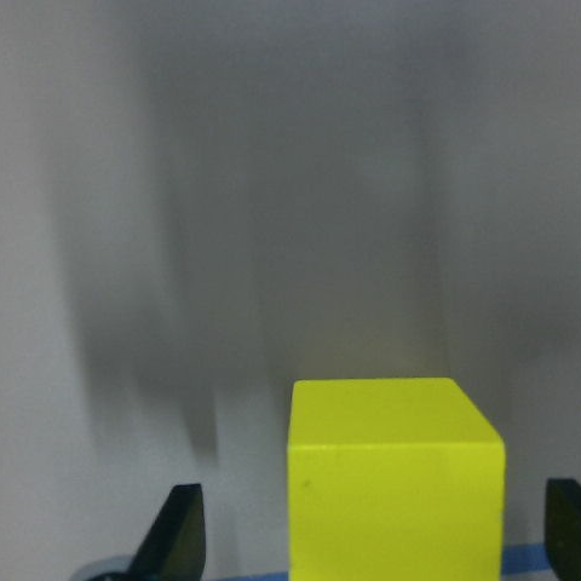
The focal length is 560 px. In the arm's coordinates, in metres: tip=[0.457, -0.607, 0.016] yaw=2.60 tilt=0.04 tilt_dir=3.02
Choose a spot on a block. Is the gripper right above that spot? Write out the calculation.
Block: pixel (395, 467)
Where the gripper would land: (371, 494)
Error right in the image ~ 0.002 m
Error up in the image ~ 0.020 m
Image right, in the arm's axes = (cos(yaw), sin(yaw)) = (cos(2.60), sin(2.60)) = (-0.857, 0.516)
Image up, in the arm's axes = (-sin(yaw), cos(yaw)) = (-0.516, -0.857)
Move = error right * image right + error up * image up = 0.002 * (-0.857, 0.516) + 0.020 * (-0.516, -0.857) = (-0.012, -0.016) m
Target = tip + move = (0.457, -0.607) + (-0.012, -0.016) = (0.445, -0.623) m
Distance to move = sqrt((-0.012)**2 + (-0.016)**2) = 0.02000 m
Lined up (within 0.02 m)? 0.02000 >= 0.02, so no
